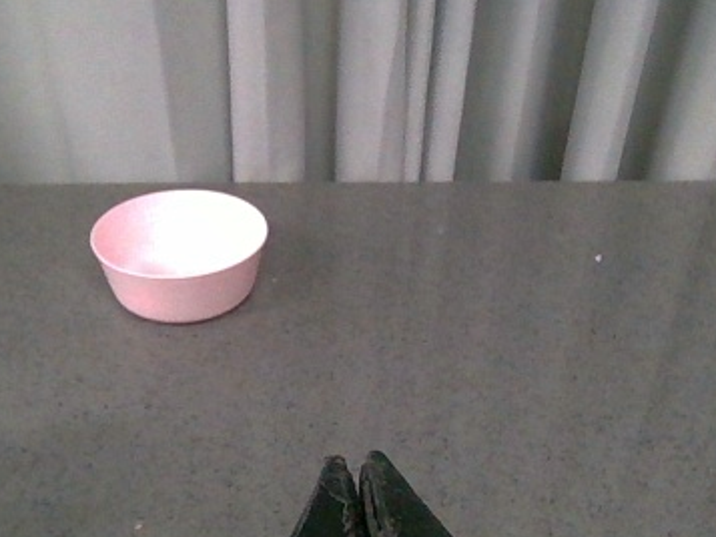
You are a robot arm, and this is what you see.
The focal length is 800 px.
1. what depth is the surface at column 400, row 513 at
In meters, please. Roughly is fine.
0.08 meters.
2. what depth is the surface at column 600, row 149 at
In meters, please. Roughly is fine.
0.73 meters.
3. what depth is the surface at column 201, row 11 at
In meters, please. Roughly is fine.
0.64 meters.
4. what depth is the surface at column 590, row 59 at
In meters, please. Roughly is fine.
0.70 meters.
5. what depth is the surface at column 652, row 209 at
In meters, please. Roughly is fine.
0.69 meters.
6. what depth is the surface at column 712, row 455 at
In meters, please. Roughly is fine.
0.44 meters.
